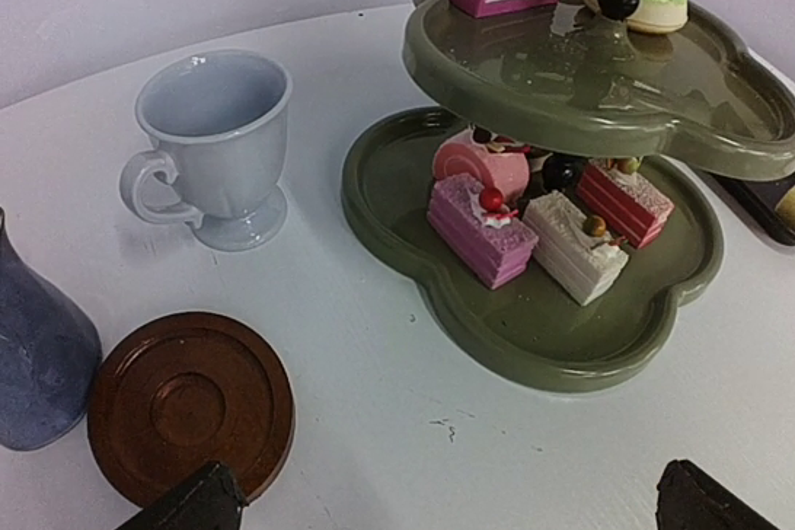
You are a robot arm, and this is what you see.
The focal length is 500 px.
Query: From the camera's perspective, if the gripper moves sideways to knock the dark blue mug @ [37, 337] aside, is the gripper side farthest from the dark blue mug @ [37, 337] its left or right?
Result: right
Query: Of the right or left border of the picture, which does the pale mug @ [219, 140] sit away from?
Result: right
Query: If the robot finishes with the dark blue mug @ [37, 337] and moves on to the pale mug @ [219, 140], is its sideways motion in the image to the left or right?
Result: right
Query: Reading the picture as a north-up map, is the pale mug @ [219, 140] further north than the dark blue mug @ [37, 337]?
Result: yes
